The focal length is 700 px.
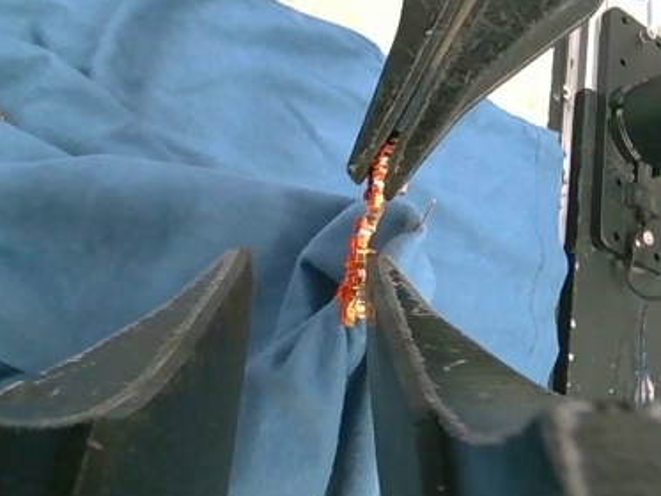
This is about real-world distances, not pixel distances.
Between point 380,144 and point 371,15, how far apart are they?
26.0 cm

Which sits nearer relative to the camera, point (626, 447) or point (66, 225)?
point (626, 447)

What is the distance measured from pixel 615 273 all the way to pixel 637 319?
0.106 ft

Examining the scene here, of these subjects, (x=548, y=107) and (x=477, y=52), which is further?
(x=548, y=107)

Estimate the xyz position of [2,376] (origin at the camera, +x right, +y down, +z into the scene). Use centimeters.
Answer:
(-11.4, 4.5, 24.6)

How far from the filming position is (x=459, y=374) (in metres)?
0.085

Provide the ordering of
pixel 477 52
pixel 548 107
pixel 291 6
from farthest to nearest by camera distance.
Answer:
pixel 548 107 > pixel 291 6 > pixel 477 52

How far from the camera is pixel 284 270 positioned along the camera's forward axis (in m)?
0.224

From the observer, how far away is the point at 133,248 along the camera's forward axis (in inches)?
8.86

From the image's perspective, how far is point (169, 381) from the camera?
8.2 centimetres

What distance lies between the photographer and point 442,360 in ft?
0.295

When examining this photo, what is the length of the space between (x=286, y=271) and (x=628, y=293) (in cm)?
31.0

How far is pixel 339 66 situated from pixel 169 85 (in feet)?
0.322

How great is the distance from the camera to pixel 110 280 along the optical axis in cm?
22.4

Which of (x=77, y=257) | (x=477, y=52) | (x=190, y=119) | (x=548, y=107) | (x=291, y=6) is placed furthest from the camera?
(x=548, y=107)

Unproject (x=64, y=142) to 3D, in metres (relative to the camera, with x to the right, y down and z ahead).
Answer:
(-0.100, -0.040, 0.259)

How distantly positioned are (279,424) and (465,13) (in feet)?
0.363

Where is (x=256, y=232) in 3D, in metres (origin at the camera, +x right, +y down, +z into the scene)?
(-0.024, -0.005, 0.227)

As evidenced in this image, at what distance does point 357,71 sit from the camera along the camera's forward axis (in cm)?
37.6

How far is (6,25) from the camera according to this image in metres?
0.289

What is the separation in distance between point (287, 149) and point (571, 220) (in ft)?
0.679

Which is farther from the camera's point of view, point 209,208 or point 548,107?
point 548,107

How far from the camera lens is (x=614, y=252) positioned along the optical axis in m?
0.448
